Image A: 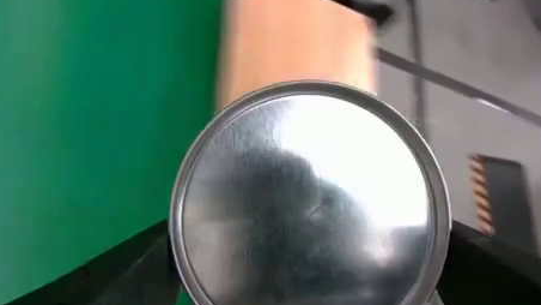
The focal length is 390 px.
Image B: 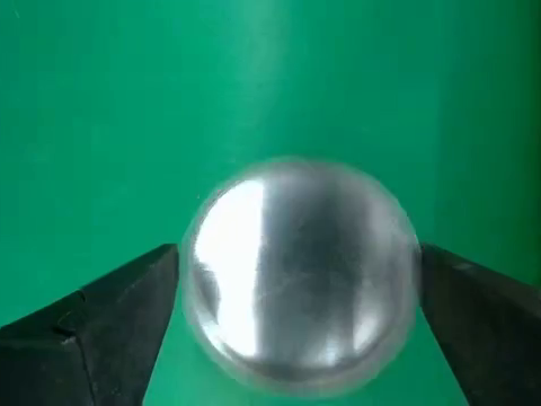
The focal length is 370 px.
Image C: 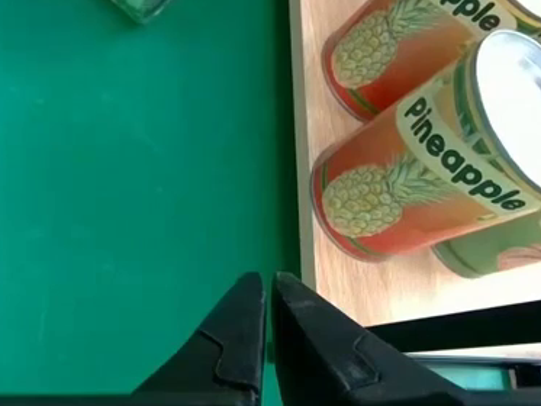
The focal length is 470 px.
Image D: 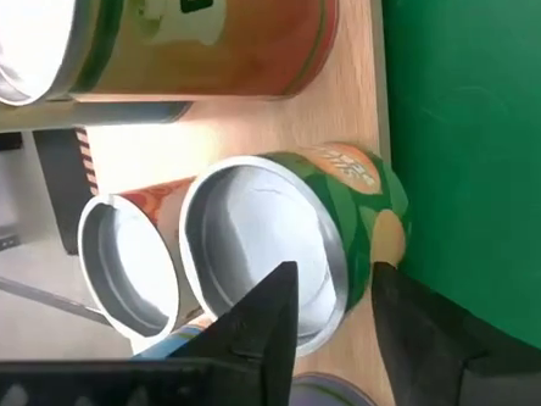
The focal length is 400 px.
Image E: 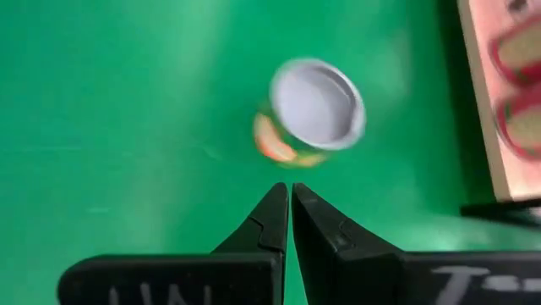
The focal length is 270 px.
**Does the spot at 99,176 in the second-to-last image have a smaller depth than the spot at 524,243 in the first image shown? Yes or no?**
Yes.

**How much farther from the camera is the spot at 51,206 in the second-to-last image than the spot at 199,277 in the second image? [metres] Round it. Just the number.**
1.91

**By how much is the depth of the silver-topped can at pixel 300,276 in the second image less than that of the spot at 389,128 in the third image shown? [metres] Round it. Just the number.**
0.09

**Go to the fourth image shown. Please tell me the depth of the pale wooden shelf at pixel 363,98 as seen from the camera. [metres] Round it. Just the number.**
0.15

